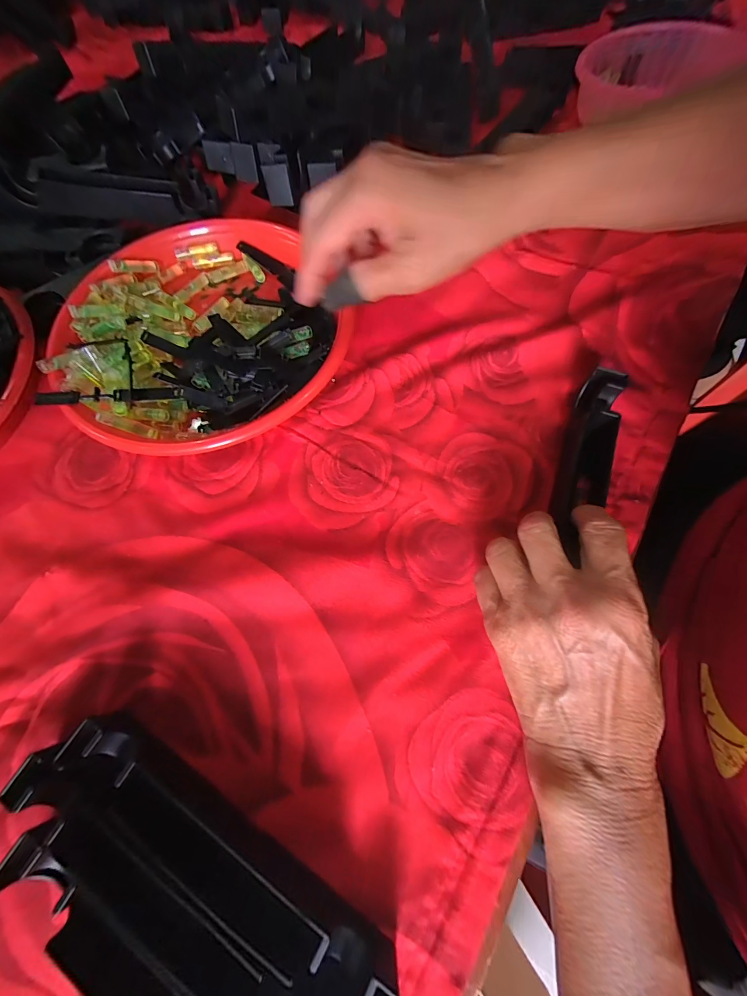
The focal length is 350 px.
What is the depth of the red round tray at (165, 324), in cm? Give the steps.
Edge pixels: (49, 337), (350, 337)
Actual size ≈ 26.4 cm
Apparent size = 350 - 49 = 301 px
Distance from the camera = focal length × actual size / apparent size = 350 × 26.4 / 301 = 30.7 cm
